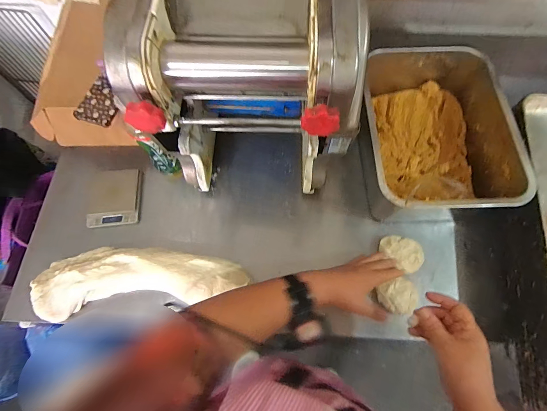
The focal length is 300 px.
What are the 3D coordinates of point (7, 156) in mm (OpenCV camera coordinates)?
(-707, -131, 824)

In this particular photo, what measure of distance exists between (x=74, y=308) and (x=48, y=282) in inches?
2.51

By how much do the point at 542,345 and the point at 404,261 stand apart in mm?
234

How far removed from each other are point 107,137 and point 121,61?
33.6cm

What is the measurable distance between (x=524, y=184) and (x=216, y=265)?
1.803 feet

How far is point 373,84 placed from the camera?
71.3cm

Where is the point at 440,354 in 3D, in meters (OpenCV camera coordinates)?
(0.213, 0.189, 0.371)

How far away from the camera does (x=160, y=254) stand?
57.9 cm

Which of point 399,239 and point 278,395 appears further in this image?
point 399,239

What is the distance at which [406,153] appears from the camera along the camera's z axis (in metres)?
0.627

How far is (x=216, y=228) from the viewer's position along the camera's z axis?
0.655 metres

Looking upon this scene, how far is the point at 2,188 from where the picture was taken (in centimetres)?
79.9

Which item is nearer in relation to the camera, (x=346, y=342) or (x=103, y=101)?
(x=103, y=101)

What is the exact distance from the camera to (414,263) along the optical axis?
0.563 metres

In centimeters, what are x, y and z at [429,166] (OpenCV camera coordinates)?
(33.0, -8.2, 62.0)

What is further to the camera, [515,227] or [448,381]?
[515,227]

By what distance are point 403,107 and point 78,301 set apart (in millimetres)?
768

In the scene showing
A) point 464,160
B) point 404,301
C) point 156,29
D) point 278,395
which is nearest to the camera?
point 278,395

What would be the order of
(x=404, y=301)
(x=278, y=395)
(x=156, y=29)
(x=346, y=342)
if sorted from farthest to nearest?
(x=346, y=342)
(x=404, y=301)
(x=156, y=29)
(x=278, y=395)

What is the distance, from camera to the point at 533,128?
1.944 ft

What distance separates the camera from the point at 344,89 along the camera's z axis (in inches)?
13.33

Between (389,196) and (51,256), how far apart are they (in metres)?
0.664

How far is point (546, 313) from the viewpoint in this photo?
1.482 feet
